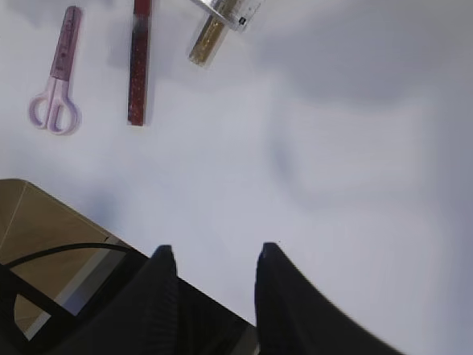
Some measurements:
How far must you still advance to be level with the scissors at [59, 75] (cm)? Return JSON.
Answer: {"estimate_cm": 29.5}
By how much, and which way, is the scissors at [59, 75] off to the side of the gripper (cm)? Return JSON. Positive means right.
Answer: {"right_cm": -14.4}
